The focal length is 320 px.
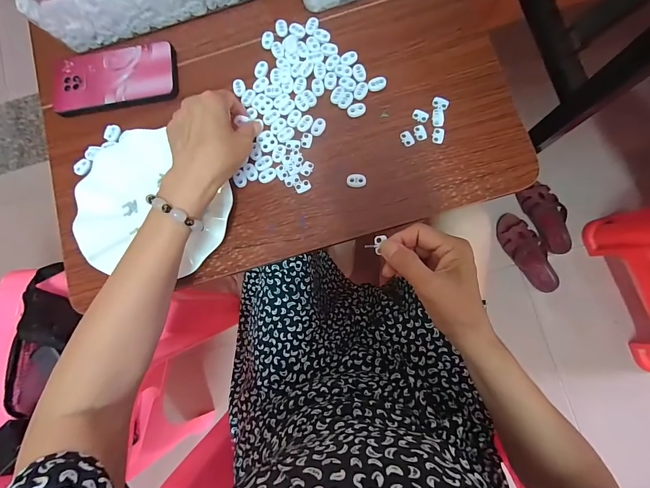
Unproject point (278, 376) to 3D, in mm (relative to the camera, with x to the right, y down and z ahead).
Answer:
(-66, 189, 455)

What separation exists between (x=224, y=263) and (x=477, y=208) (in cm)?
35.8

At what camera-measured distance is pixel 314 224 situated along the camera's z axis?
38.7 cm

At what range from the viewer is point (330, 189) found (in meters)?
0.387

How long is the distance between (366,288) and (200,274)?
32.6cm

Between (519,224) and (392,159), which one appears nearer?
(392,159)

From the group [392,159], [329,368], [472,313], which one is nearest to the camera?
[472,313]

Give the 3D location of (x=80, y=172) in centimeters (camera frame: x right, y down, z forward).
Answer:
(-31.5, -9.2, 40.9)

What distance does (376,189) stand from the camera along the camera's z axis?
38.1 cm

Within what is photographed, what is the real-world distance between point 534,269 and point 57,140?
0.993 meters

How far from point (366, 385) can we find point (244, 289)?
31.2cm

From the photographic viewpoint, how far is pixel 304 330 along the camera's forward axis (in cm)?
48.5

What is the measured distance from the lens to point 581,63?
0.408m

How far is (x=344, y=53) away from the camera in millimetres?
403

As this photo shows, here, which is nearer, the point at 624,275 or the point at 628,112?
the point at 624,275

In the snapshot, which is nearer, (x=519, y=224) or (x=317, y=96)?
(x=317, y=96)

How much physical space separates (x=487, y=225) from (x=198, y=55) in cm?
46.4

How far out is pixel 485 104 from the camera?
0.381m

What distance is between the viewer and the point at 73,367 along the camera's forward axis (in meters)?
0.249

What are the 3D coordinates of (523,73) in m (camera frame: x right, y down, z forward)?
(0.403, -0.347, 0.647)

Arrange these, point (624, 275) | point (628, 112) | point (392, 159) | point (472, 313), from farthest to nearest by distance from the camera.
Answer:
1. point (628, 112)
2. point (624, 275)
3. point (392, 159)
4. point (472, 313)

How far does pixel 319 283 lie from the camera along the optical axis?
63.3 cm

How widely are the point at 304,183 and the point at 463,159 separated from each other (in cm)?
19.2
